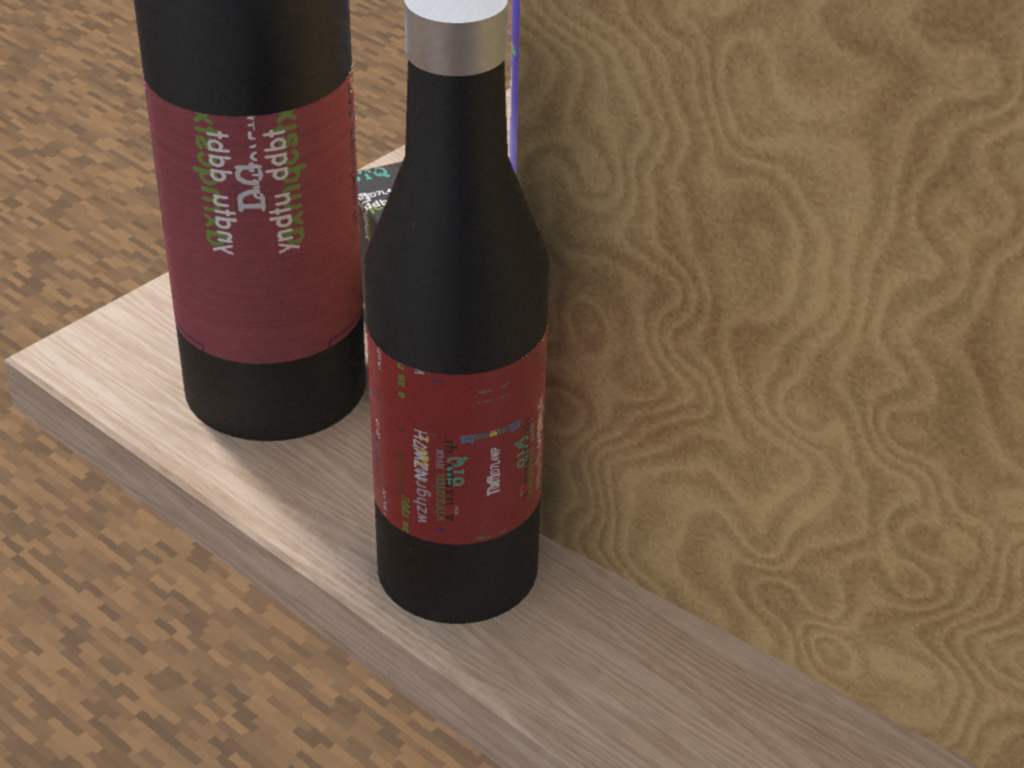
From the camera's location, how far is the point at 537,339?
57.1 centimetres

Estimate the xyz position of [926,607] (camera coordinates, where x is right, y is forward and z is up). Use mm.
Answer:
(133, 564, -72)

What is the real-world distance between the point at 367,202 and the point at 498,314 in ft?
0.610

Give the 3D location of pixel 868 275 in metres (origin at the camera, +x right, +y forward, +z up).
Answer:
(0.104, 0.510, 0.032)

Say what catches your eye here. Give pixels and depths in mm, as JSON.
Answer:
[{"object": "bottle", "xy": [457, 334], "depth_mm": 549}]

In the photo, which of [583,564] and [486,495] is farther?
[583,564]

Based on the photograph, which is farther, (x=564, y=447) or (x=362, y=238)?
(x=362, y=238)

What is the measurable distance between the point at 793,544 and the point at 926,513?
0.057m

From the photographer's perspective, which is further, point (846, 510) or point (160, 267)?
point (160, 267)

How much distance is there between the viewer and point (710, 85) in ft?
1.675

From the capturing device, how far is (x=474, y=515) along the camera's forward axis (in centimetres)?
59.9

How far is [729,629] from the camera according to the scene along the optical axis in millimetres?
629

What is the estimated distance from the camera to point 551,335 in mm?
608

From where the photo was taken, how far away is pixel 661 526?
0.623m

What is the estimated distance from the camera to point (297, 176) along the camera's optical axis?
0.635 meters

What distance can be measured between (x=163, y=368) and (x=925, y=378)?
352mm

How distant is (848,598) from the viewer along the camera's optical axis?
1.915 feet

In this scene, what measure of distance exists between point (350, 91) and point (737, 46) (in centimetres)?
19.1
